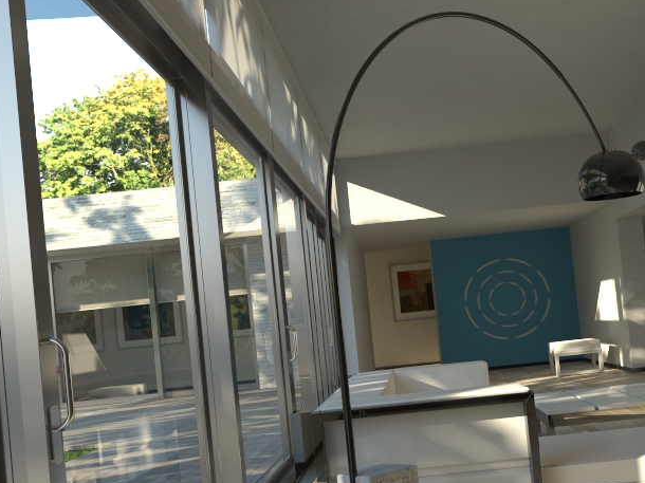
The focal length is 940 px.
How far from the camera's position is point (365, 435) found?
10.8 ft

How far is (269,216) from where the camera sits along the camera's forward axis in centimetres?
606

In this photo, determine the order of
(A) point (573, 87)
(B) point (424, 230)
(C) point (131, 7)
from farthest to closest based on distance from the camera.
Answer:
1. (B) point (424, 230)
2. (A) point (573, 87)
3. (C) point (131, 7)

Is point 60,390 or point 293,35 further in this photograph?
point 293,35

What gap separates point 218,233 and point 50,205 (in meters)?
1.62

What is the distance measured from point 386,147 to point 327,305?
6.85 feet

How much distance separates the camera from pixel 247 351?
4.85m

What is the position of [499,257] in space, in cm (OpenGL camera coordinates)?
(288, -25, -1508)

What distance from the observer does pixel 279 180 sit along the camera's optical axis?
6893mm

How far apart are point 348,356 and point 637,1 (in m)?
6.30

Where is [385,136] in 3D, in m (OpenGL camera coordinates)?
(0.73, 1.20, -10.78)

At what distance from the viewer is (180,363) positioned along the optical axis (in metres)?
3.82

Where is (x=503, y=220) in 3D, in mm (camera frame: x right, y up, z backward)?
(2541, 299, -13009)

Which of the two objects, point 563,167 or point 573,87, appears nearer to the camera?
point 573,87

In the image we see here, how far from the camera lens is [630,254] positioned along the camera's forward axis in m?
11.5

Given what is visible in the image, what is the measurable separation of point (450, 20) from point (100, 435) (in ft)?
15.8

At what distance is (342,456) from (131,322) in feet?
2.82

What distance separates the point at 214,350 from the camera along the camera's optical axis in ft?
13.7

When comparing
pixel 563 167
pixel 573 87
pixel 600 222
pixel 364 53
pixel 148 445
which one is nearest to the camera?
pixel 148 445

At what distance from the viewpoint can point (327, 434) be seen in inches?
130

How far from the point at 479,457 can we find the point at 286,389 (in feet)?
9.31

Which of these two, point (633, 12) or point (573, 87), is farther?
point (573, 87)

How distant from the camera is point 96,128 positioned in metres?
3.11
